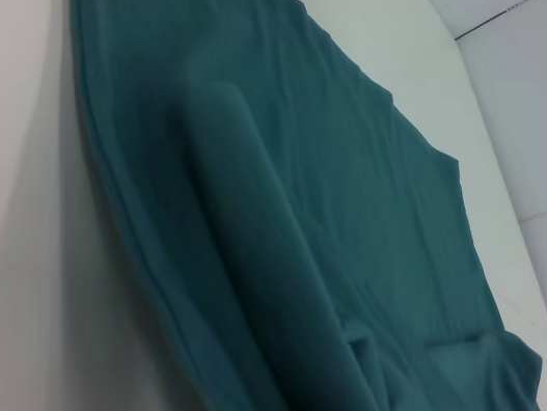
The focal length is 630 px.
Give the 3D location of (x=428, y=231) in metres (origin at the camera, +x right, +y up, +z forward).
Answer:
(0.137, -0.024, 0.565)

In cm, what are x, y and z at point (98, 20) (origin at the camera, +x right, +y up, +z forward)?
(-7.8, 8.3, 28.2)

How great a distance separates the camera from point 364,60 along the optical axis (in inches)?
24.32

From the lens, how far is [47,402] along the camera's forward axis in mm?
192

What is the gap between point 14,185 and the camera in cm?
21.3

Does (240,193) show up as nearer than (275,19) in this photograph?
Yes

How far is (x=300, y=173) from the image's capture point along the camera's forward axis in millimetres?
393

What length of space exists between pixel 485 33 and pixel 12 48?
1033mm

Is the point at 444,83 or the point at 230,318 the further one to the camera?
the point at 444,83

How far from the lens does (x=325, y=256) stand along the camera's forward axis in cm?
37.6

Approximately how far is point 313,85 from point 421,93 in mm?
333

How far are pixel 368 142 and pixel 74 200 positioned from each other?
0.336 metres

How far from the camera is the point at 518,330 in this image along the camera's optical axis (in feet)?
2.319

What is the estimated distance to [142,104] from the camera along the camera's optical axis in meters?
0.283

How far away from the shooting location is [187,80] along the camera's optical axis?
325 mm

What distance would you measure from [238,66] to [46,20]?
0.142 m

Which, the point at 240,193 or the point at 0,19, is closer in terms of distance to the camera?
the point at 0,19
